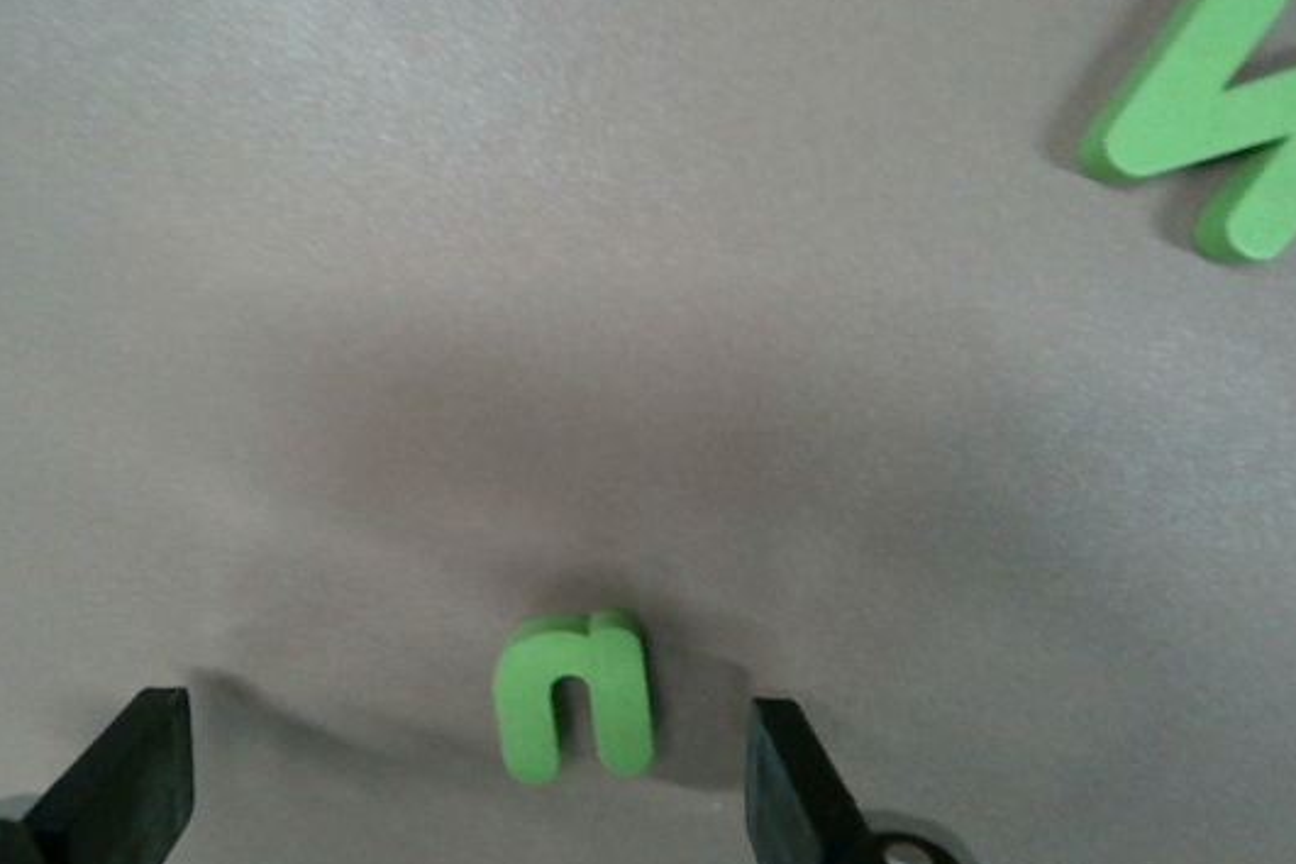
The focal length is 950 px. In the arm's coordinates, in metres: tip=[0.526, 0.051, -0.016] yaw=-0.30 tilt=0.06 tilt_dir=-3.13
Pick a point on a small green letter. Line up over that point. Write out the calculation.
Small green letter: pixel (621, 701)
Going straight down, the gripper lands at: (470, 741)
Gap right in the image ≈ 0.025 m
Gap up in the image ≈ 0.016 m
Image right, in the arm's axes = (cos(yaw), sin(yaw)) = (cos(-0.30), sin(-0.30)) = (0.955, -0.296)
Image up, in the arm's axes = (-sin(yaw), cos(yaw)) = (0.296, 0.955)
Move = gap right * image right + gap up * image up = 0.025 * (0.955, -0.296) + 0.016 * (0.296, 0.955) = (0.029, 0.008) m
Target = tip + move = (0.526, 0.051) + (0.029, 0.008) = (0.555, 0.059) m
Length of the move = sqrt(0.029^2 + 0.008^2) = 0.030 m
Lined up before moving (within 0.02 m)? 0.030 >= 0.02, so no
